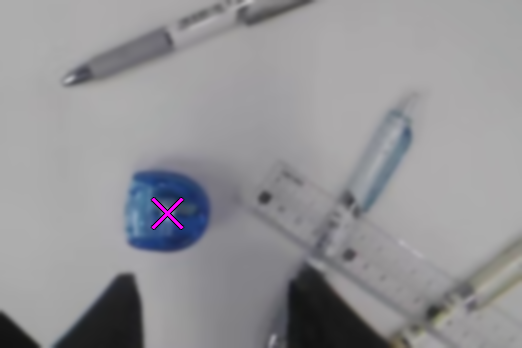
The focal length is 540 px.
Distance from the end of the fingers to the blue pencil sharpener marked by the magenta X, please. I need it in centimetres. 13 centimetres
